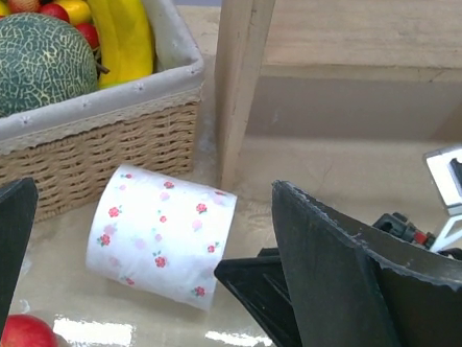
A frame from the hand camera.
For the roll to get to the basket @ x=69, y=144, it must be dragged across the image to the left.
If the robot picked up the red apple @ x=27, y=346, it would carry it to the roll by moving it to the right in the frame.
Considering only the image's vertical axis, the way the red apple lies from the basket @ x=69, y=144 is down.
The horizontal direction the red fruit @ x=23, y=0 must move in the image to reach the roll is right.
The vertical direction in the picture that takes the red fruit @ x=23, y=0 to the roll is down.
